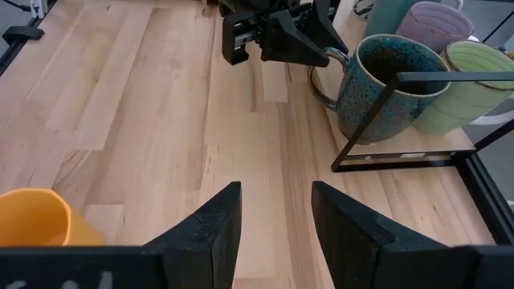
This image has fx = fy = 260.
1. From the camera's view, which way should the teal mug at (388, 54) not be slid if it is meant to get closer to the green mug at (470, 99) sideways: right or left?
left
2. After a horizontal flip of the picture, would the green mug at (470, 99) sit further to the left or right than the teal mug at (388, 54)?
left
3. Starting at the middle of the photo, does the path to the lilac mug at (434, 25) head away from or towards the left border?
away from
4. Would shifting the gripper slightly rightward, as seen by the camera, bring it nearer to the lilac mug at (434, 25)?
yes
